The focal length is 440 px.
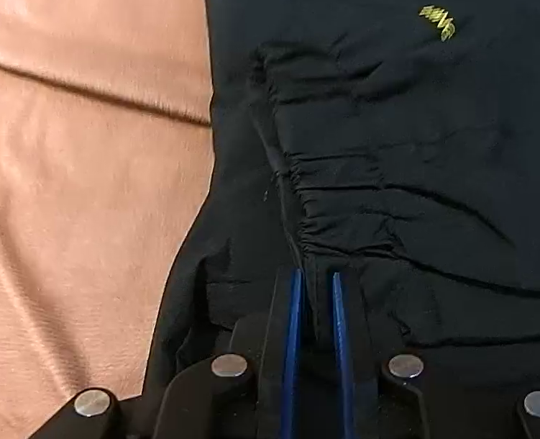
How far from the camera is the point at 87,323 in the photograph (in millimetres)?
144

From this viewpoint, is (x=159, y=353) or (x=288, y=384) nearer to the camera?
(x=288, y=384)

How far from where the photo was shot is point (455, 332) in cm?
12.6

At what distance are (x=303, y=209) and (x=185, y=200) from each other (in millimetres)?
52

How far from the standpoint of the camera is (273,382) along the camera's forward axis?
0.077 meters

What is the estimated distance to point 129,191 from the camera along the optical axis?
6.44 inches

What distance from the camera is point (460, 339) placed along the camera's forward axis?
126mm

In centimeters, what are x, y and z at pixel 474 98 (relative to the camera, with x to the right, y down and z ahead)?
(7.8, -4.6, 15.3)

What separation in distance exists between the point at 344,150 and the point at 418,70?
4.9 centimetres

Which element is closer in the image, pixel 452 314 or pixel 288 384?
pixel 288 384

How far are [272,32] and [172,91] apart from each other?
4.9 centimetres

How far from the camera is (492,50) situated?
6.48 inches

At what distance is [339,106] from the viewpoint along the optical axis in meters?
0.145

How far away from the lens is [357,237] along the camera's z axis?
0.131 meters

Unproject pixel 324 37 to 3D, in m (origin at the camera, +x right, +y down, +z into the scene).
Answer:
(0.020, -0.070, 0.159)

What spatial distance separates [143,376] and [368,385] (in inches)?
3.54

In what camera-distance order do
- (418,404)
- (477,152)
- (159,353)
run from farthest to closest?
(477,152), (159,353), (418,404)

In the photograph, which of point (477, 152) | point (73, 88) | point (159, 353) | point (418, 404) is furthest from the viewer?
point (73, 88)

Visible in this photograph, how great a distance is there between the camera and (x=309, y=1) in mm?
175

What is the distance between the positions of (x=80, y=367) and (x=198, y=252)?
2.41 inches

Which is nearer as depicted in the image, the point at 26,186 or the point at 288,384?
the point at 288,384

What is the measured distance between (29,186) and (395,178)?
5.58 inches

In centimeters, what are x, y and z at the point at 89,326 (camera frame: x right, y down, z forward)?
(-6.3, 3.8, 14.4)
